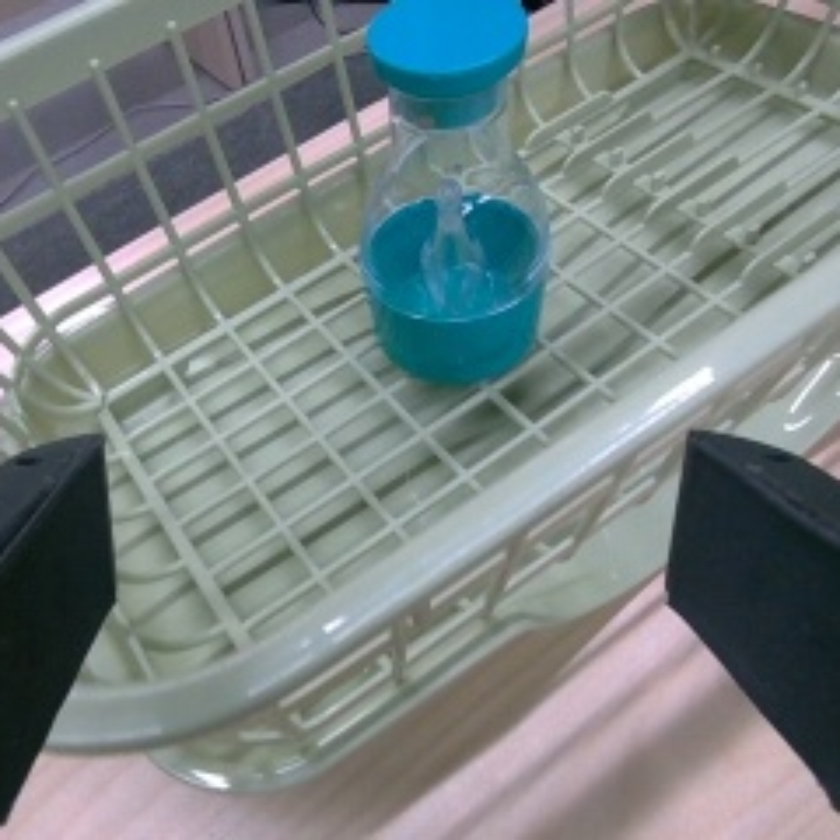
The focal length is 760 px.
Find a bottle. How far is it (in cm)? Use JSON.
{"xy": [453, 253], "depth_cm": 23.6}
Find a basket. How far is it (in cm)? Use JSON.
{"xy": [799, 155], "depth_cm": 32.8}
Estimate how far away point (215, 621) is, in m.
0.249
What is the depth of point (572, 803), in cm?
22.7
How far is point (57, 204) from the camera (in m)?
0.272
